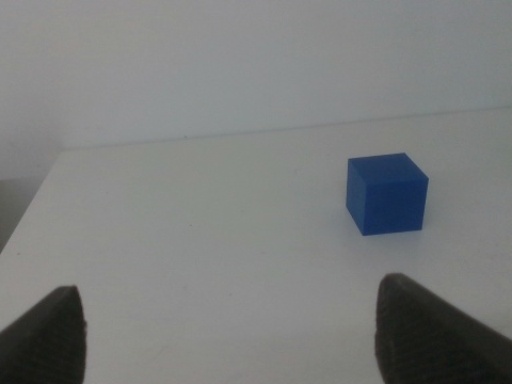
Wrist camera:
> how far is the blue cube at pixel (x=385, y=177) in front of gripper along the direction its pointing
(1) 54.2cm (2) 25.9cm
(2)
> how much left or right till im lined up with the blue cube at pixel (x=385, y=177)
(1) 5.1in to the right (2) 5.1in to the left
(1)
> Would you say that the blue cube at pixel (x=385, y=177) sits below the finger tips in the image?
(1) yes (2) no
(2)
